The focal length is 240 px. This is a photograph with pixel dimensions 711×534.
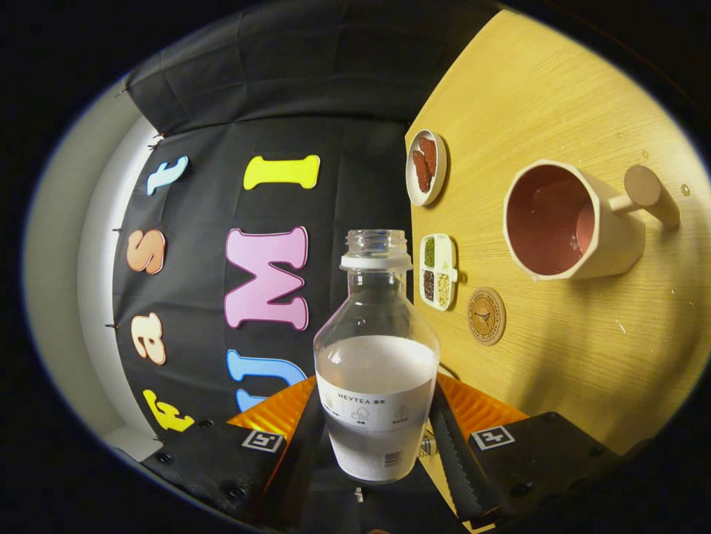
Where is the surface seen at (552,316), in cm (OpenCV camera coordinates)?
(21.3, 6.0, 19.5)

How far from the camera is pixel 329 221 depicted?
2.523ft

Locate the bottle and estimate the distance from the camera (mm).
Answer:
(376,356), 93 mm

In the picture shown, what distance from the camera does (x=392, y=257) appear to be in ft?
0.331

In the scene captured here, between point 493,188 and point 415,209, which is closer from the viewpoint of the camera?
point 493,188

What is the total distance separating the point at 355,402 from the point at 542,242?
0.172 meters

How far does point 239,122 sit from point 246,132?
0.120m

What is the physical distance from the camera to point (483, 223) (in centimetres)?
36.5

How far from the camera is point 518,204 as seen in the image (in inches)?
5.60

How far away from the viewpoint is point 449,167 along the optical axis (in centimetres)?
47.0

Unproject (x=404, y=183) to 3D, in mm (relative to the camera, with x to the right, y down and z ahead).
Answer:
(166, -342, 805)

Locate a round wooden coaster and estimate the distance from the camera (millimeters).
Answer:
[486,316], 310 millimeters

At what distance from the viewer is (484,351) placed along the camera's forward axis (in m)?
0.311

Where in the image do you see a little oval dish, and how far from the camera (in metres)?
(426, 167), 0.547 metres

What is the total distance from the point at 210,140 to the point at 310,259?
0.857 m

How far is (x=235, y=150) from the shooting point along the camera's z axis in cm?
81.7

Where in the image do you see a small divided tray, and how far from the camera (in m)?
[438,271], 0.456 m

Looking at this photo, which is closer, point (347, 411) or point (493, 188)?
point (347, 411)

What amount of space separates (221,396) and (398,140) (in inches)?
50.87

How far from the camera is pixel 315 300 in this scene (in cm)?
72.2

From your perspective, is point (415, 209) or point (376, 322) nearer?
point (376, 322)

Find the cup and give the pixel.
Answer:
[569,221]
